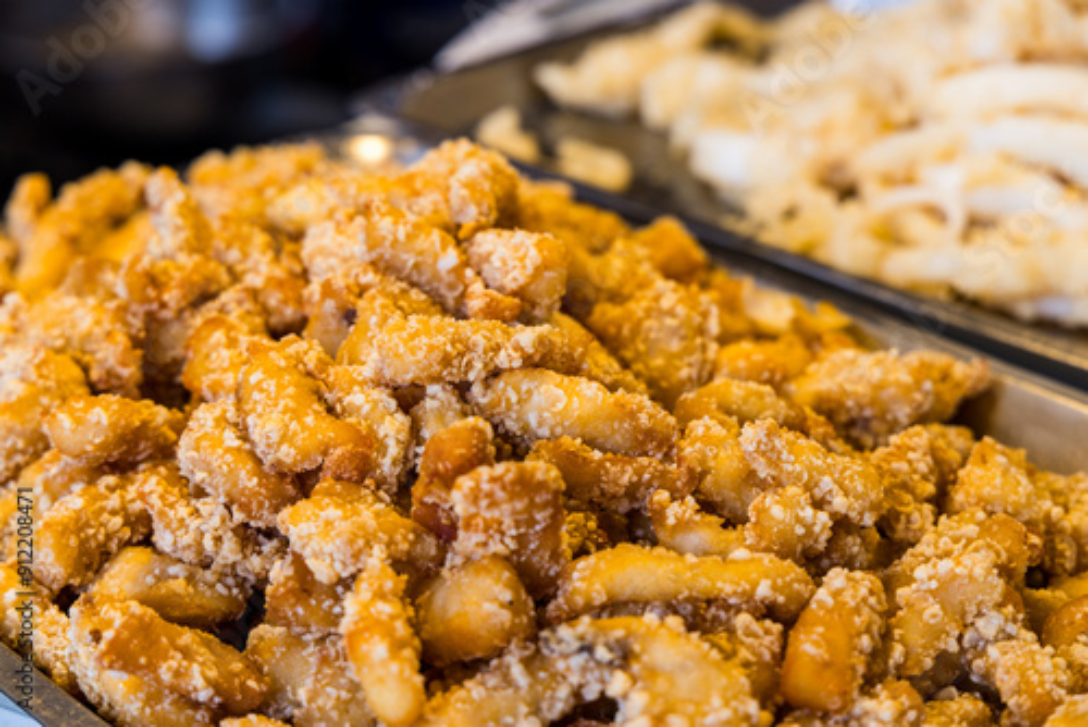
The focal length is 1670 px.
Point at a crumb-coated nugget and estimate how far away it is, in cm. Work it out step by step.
Location: (680, 582)
Edges: (560, 582), (810, 582)
Size in pixels = 810 - 560 = 250 px
True size ≈ 6.2 cm
Distance = focal length × true size / size in pixels = 1670 × 6.2 / 250 = 41.4 cm
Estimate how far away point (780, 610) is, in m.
0.42
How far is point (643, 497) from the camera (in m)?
0.45
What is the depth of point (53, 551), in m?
0.45
